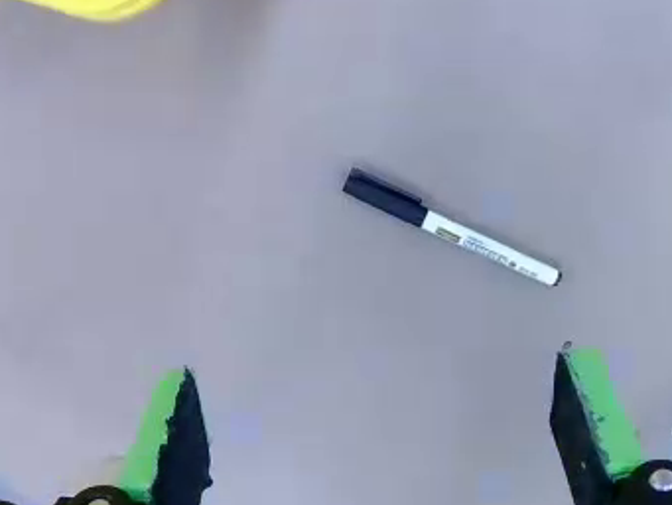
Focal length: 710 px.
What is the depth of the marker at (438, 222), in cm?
41.9
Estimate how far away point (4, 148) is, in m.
0.446
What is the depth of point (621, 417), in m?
0.113
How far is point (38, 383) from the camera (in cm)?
47.7
